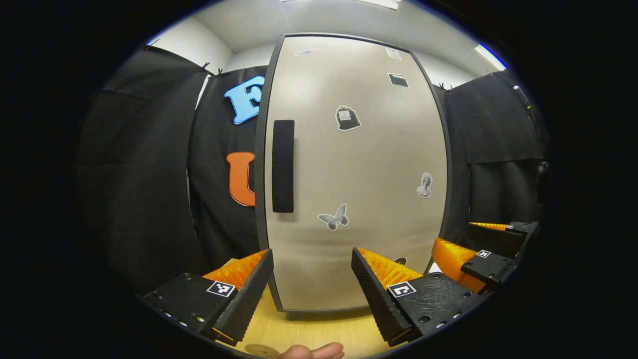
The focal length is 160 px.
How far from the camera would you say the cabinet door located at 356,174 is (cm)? It's 25.4 cm away.
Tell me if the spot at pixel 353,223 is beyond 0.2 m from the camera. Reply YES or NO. YES.
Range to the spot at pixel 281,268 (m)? I'd say 0.248 m.
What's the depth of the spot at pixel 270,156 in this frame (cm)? Around 24.0 cm.
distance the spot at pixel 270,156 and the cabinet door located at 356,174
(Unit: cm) 14.3 cm or so.
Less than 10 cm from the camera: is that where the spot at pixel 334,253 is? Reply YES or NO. NO.
